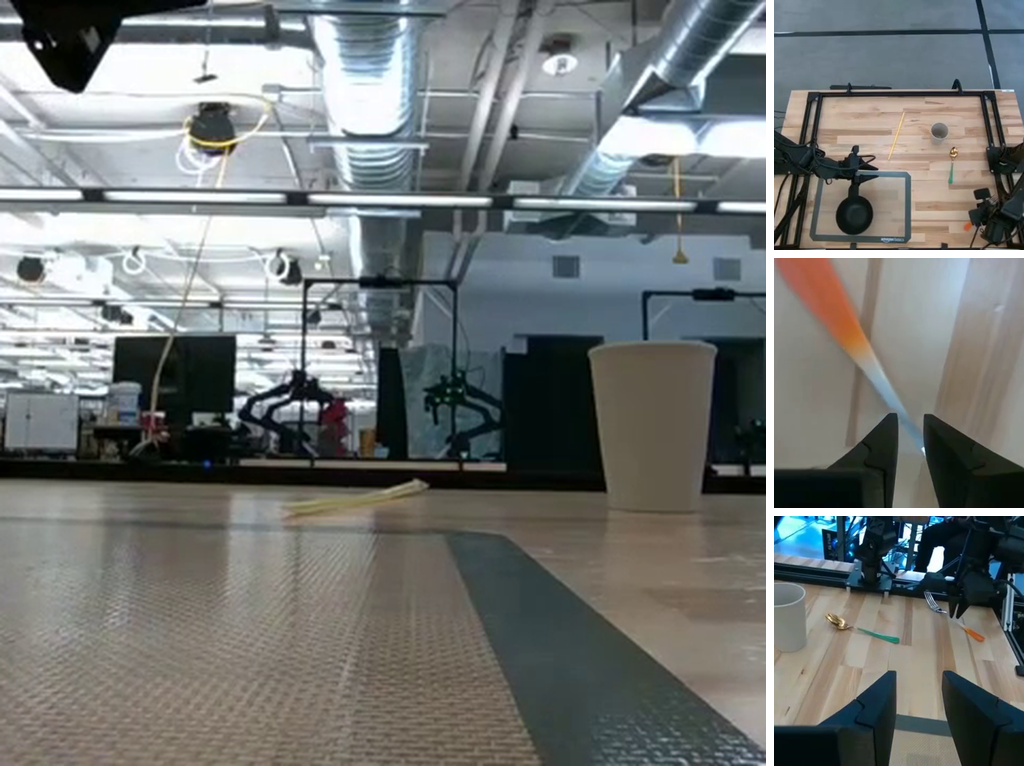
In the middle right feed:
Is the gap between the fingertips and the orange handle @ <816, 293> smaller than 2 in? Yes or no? No.
